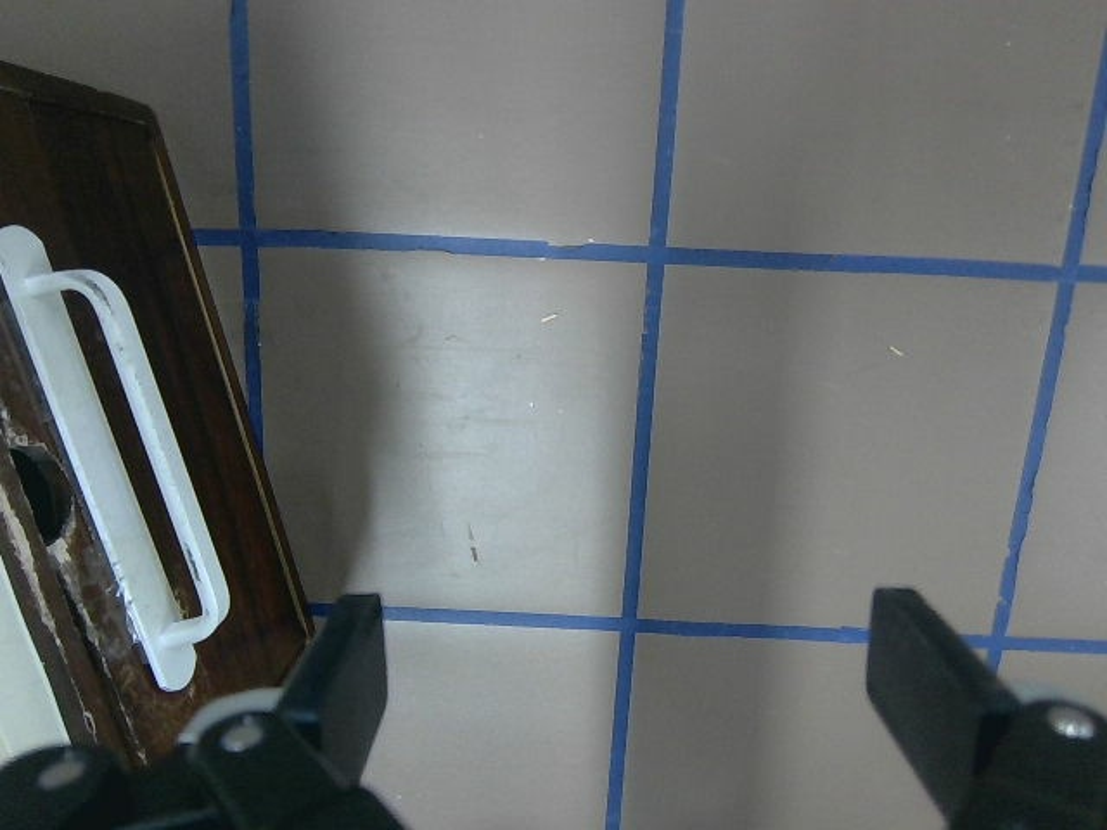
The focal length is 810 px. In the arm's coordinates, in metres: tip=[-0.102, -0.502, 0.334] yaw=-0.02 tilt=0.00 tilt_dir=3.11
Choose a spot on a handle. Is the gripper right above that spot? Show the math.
Handle: pixel (159, 433)
Spot straight below the gripper: (601, 363)
Gap right in the picture ≈ -0.182 m
Gap up in the picture ≈ -0.002 m
Picture right, in the arm's axes = (cos(yaw), sin(yaw)) = (cos(-0.02), sin(-0.02)) = (1.000, -0.020)
Picture up, in the arm's axes = (-sin(yaw), cos(yaw)) = (0.020, 1.000)
Move = gap right × picture right + gap up × picture up = -0.182 × (1.000, -0.020) + (-0.002) × (0.020, 1.000) = (-0.182, 0.002) m
New position = tip + move = (-0.102, -0.502) + (-0.182, 0.002) = (-0.284, -0.500) m
Distance to move = √((-0.182)² + 0.002²) = 0.182 m
Lined up (within 0.02 m)? 0.182 ≥ 0.02, so no
